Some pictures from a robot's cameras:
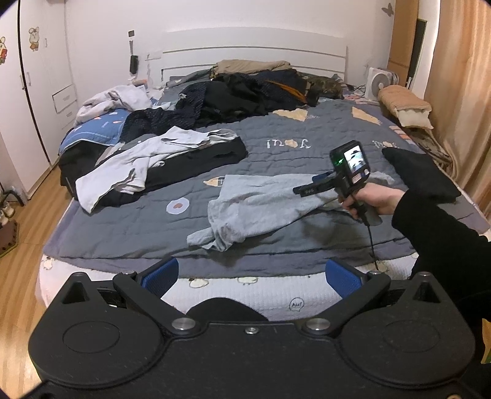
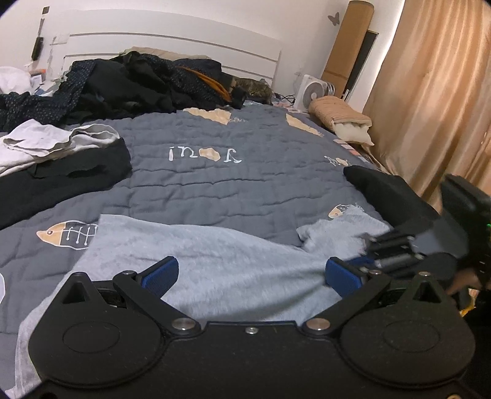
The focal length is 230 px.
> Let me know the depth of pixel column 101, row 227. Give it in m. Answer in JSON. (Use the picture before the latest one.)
{"estimate_m": 0.560}
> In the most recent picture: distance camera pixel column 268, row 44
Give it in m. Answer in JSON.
{"estimate_m": 1.594}
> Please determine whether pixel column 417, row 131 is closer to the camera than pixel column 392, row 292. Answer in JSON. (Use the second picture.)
{"estimate": false}
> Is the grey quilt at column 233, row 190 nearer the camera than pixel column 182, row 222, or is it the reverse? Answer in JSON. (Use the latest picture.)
{"estimate": "pixel column 182, row 222"}
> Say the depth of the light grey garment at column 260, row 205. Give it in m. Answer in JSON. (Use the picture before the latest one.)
{"estimate_m": 0.606}
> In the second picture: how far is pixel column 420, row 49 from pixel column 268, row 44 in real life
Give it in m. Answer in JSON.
{"estimate_m": 1.244}
